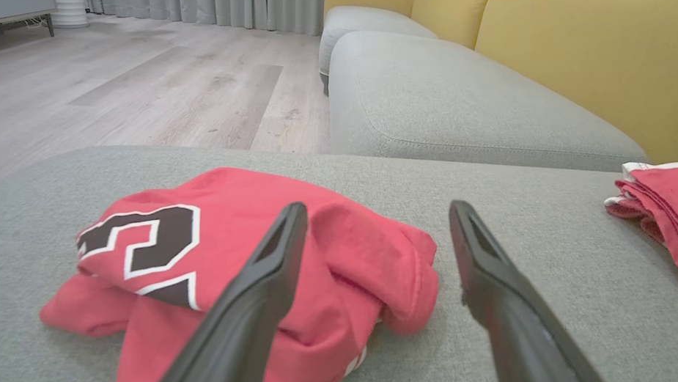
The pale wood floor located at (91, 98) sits 150 centimetres from the camera.
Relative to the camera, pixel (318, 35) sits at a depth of 338 centimetres.
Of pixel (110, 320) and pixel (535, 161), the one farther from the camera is pixel (535, 161).
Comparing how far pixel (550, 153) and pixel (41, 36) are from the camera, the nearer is pixel (550, 153).
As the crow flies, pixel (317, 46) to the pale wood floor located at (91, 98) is 180 centimetres.
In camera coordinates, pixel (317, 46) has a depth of 290 centimetres.
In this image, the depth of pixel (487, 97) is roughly 66 centimetres.
